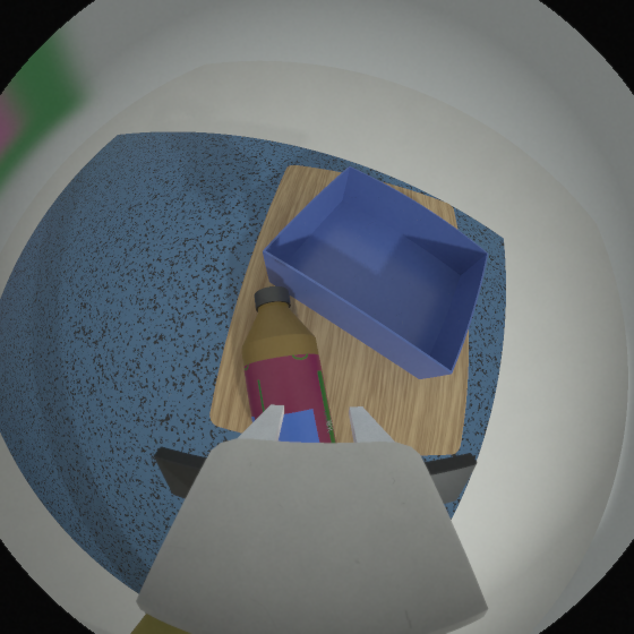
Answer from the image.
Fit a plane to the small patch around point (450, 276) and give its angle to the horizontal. 1°.
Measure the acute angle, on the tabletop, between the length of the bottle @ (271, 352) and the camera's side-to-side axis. 79°.
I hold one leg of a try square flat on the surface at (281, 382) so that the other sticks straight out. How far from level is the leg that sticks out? 88°.
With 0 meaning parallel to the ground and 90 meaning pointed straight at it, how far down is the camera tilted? 72°.
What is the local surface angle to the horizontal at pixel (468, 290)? 90°.
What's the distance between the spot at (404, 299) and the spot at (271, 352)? 6.2 in.
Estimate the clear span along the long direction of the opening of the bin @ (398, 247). 7.0 in.
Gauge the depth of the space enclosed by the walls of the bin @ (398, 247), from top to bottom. 2.2 in.
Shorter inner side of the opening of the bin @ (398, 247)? 5.6 in.
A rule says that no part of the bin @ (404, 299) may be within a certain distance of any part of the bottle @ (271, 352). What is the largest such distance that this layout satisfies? 0.3 in.
